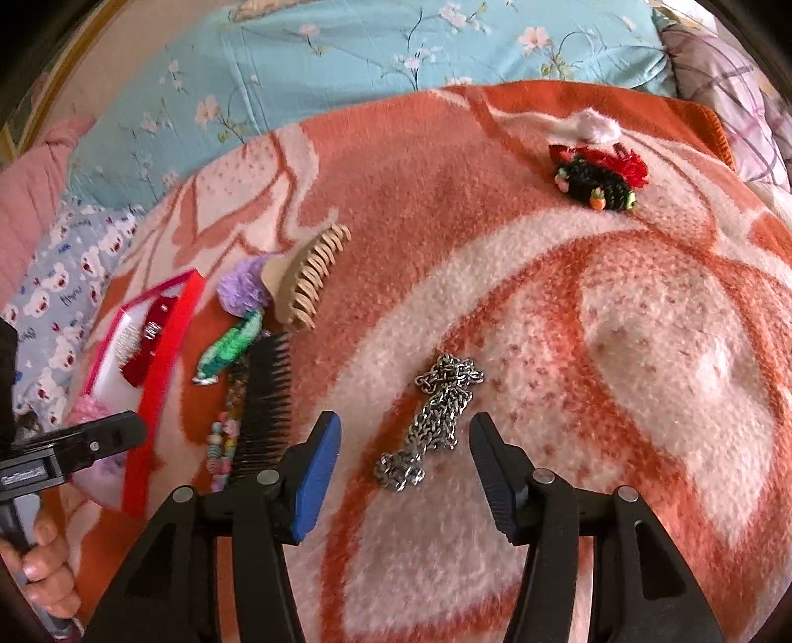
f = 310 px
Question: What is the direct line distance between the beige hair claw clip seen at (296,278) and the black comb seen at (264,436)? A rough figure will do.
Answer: 12 centimeters

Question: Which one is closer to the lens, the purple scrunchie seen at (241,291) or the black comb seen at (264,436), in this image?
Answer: The black comb

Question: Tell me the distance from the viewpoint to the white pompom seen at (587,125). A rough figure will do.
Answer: 23 centimeters

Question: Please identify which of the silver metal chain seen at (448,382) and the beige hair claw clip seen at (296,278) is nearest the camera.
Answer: The silver metal chain

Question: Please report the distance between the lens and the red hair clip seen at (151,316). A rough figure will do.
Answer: 29 centimeters

